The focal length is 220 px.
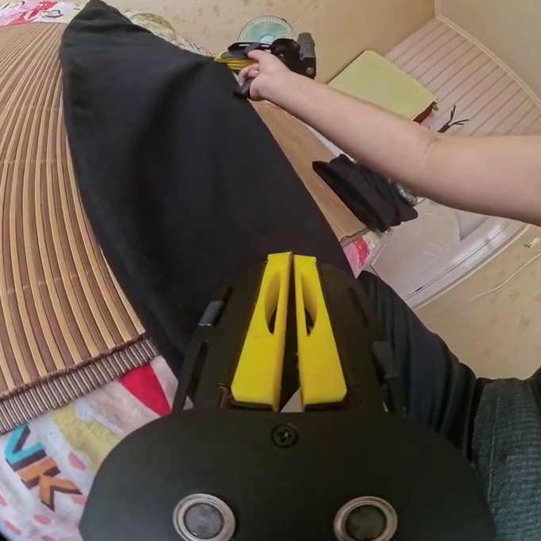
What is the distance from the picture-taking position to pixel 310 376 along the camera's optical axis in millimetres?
67

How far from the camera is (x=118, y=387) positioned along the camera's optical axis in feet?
0.276

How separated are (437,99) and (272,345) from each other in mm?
3001

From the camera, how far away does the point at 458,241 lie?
1.856 m

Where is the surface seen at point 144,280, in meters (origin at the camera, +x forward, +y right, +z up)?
(0.120, -0.074, -0.006)

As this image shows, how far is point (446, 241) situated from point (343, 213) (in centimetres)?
222.2

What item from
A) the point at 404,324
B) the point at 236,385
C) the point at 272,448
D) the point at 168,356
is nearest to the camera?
the point at 272,448

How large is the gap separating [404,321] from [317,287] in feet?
1.329

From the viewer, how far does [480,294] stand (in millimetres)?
1016

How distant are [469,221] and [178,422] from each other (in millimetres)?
2780

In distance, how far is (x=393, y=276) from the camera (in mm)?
2343

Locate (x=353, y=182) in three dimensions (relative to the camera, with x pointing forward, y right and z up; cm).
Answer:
(68.5, 27.7, 29.8)

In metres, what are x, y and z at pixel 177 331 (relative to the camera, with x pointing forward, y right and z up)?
(0.118, -0.052, -0.034)

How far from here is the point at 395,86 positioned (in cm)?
158.8

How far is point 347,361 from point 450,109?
2.969 m

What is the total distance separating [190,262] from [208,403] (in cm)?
10.6

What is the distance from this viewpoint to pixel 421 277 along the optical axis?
85.17 inches

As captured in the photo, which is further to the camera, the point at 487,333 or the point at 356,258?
the point at 487,333

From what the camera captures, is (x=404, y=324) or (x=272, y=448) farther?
(x=404, y=324)

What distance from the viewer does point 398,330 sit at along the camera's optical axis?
0.387 metres

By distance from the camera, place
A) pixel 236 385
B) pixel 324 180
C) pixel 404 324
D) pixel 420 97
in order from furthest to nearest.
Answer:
pixel 420 97
pixel 324 180
pixel 404 324
pixel 236 385

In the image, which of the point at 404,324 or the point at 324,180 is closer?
the point at 404,324

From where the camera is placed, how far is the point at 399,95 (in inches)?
62.85
